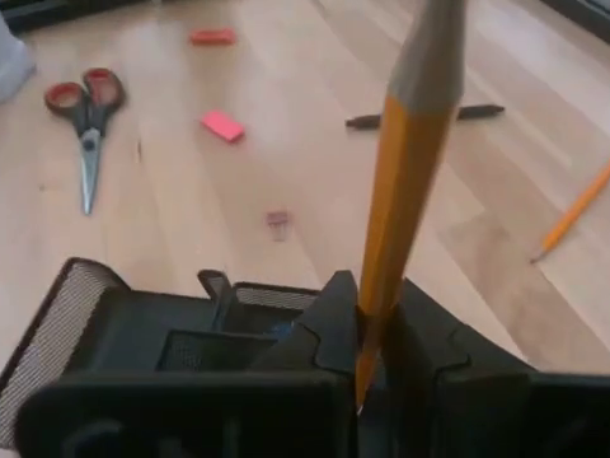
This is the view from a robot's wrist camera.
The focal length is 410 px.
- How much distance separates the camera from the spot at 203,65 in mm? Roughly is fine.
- around 454 millimeters
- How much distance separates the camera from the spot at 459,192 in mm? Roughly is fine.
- around 321 millimeters
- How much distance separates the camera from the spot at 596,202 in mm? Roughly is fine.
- around 302 millimeters
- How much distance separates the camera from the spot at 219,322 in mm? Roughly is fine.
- around 229 millimeters
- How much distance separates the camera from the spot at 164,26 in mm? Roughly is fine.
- around 512 millimeters
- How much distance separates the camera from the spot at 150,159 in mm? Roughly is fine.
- around 378 millimeters
